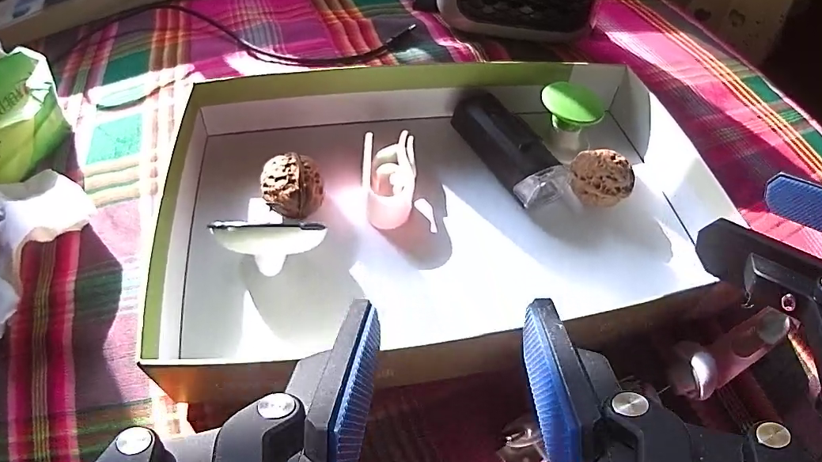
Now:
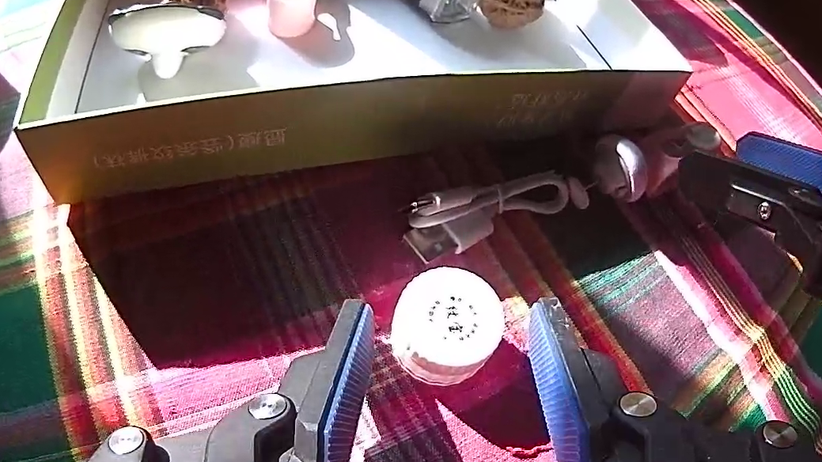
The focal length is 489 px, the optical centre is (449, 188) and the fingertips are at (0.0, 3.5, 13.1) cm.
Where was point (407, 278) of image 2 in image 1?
out of view
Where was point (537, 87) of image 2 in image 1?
[621, 317]
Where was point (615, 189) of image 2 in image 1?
[686, 392]
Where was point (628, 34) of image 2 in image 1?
[713, 215]
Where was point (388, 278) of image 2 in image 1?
out of view
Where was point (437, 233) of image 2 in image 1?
[526, 450]
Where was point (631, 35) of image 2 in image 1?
[716, 217]
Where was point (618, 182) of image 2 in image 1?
[689, 387]
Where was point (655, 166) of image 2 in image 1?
[724, 367]
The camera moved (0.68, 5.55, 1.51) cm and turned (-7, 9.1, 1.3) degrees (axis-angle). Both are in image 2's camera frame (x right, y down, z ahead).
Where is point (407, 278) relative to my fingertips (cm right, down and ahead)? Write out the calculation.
In image 1: out of view, so can't triangulate
Depth by eye ≈ 13.9 cm
Right of the camera = (x − centre x) × depth ÷ focal length = (407 − 449) × 13.9 ÷ 489 = -1.2 cm
Down from the camera = (y − centre y) × depth ÷ focal length = (278 − 188) × 13.9 ÷ 489 = 2.6 cm
Offset = (right, down, depth) − fingertips = (-1.2, 2.6, 13.9) − (0.0, 3.5, 13.1) = (-1.2, -0.9, 0.8) cm
Between the fingers? maybe
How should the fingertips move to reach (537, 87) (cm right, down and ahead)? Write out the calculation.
In image 1: (621, 317)
Lens distortion: small
With the camera's turn undone = (621, 317) rotated by (7, -9.1, -1.3) degrees = (537, 248)
Disparity in y = 248 − 87 = 161 px
Pixels from centre = 248 − 188 = 60 px
Depth = (focal length × move down − pixels from centre × move ahead) ÷ disparity = (489 × 5.55 − 60 × 1.51) ÷ 161 = (2713.95 − 90.6) ÷ 161 = 2623.35 ÷ 161 = 16.3 cm
Right of the camera = (x − centre x) × depth ÷ focal length = (537 − 449) × 16.3 ÷ 489 = 2.9 cm
Down from the camera = (y − centre y) × depth ÷ focal length = (87 − 188) × 16.3 ÷ 489 = -3.4 cm
Offset = (right, down, depth) − fingertips = (2.9, -3.4, 16.3) − (0.0, 3.5, 13.1) = (2.9, -6.9, 3.2) cm
Between the fingers? no
